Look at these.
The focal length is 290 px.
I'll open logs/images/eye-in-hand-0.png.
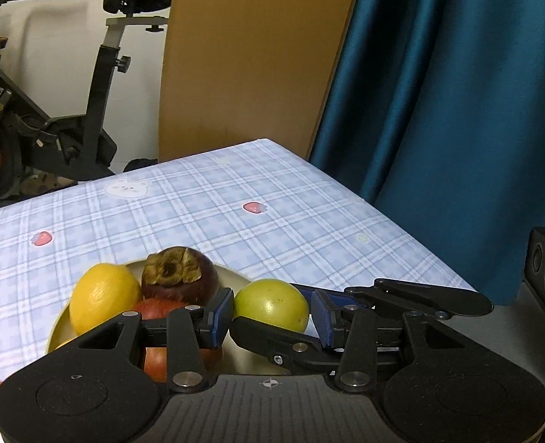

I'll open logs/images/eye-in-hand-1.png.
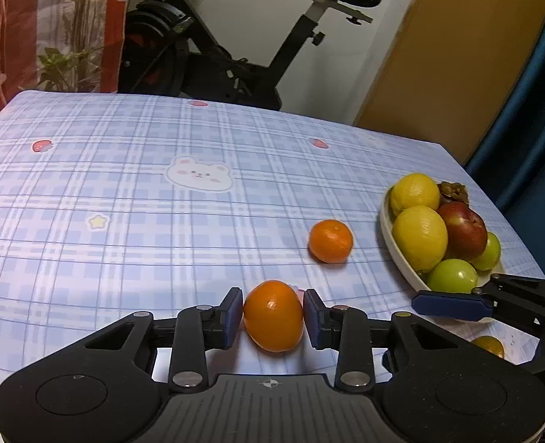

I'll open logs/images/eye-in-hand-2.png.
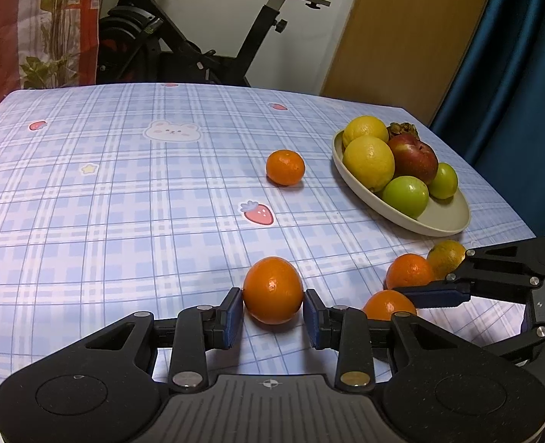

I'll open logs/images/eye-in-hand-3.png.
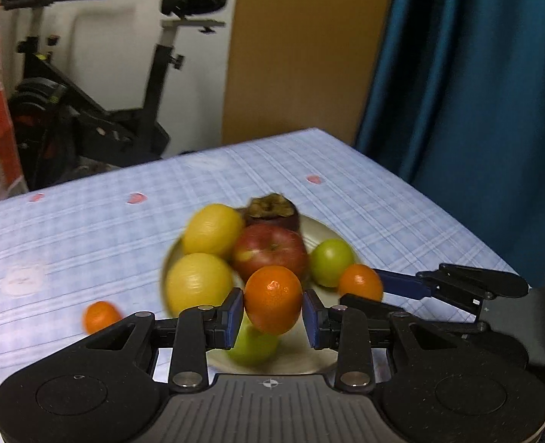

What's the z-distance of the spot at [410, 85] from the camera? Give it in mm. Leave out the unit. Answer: 525
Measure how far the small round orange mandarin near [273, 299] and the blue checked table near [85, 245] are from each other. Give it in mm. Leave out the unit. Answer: 254
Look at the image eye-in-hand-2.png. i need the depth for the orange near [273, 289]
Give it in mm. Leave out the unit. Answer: 142
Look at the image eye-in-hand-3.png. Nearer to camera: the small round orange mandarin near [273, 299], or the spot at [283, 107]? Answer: small round orange mandarin near [273, 299]
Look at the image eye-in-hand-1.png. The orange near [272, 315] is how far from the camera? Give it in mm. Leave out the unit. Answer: 139
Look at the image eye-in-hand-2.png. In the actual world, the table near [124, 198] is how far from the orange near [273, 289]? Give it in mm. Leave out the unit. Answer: 149
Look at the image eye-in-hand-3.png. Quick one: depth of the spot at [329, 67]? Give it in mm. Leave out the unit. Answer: 537
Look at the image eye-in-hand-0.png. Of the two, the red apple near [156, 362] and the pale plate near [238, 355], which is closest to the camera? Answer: red apple
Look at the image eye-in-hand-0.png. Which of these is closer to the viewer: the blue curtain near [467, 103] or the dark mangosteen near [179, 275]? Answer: dark mangosteen
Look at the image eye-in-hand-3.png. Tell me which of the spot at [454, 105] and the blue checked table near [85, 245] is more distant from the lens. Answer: spot at [454, 105]
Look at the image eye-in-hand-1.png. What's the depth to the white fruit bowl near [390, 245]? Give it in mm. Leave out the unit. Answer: 234
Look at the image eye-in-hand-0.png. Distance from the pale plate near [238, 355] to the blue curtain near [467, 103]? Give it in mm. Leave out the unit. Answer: 431
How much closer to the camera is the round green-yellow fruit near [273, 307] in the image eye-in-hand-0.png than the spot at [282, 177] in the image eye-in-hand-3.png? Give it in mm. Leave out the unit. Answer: 290
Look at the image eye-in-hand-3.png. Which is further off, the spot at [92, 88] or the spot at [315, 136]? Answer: spot at [92, 88]
